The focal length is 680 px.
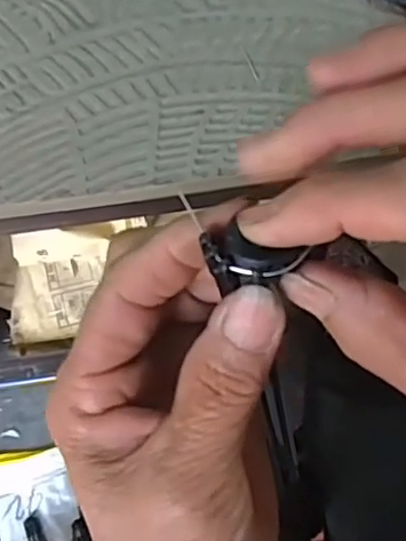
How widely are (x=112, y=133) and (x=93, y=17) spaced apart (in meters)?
0.073

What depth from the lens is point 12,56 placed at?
14.35 inches

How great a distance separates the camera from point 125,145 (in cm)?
34.3

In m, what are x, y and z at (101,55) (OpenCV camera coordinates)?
(-0.054, -0.115, 0.361)

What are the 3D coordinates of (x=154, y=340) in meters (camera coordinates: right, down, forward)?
(-0.013, 0.019, 0.198)

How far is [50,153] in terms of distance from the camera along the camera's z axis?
345mm

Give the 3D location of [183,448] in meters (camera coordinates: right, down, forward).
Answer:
(-0.005, 0.044, 0.175)

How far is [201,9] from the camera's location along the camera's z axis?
0.367m

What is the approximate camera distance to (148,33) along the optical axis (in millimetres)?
363

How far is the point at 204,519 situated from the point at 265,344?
0.045 m

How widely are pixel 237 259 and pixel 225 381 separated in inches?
1.25

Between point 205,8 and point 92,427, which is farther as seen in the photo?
point 205,8

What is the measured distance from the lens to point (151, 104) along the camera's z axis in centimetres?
34.9

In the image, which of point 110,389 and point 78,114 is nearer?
point 110,389

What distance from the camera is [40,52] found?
36.5 cm

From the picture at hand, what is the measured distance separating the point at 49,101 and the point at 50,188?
50mm

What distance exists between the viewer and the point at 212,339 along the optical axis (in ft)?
0.574

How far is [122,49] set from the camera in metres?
0.361

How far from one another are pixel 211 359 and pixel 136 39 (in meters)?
0.241

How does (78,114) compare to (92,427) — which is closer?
(92,427)
